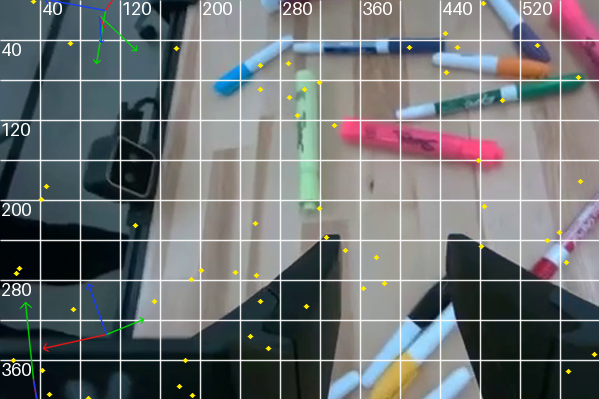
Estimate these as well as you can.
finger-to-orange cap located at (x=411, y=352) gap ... 175 millimetres
